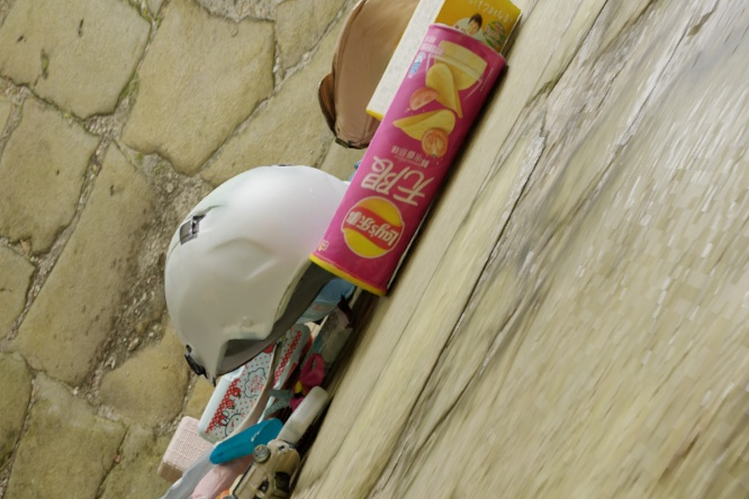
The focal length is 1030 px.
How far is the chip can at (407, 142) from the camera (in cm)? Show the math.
Edge pixels: (471, 35), (343, 279)
Real size across the line of sight ~ 22.3 cm
Size in the image = sqrt((471 - 343)**2 + (279 - 35)**2) = 276 px
Distance from the camera = focal length * real size / size in the image = 1030 * 22.3 / 276 = 83.2 cm
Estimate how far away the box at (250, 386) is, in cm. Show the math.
Edge pixels: (306, 325), (199, 436)
Real size across the line of sight ~ 20.3 cm
Size in the image = sqrt((306 - 199)**2 + (436 - 325)**2) = 154 px
Distance from the camera = focal length * real size / size in the image = 1030 * 20.3 / 154 = 135.8 cm
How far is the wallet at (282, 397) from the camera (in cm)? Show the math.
Edge pixels: (301, 365), (262, 416)
Real size across the line of sight ~ 6.8 cm
Size in the image = sqrt((301 - 262)**2 + (416 - 365)**2) = 64 px
Distance from the camera = focal length * real size / size in the image = 1030 * 6.8 / 64 = 109.4 cm
